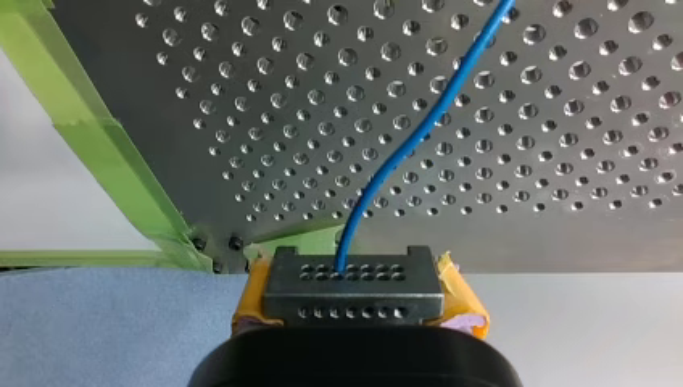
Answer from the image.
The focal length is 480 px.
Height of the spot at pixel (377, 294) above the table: 15.1 centimeters
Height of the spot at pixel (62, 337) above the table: 2.3 centimeters
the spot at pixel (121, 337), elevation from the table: 1.6 centimeters
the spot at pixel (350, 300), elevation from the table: 15.2 centimeters
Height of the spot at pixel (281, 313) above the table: 15.5 centimeters
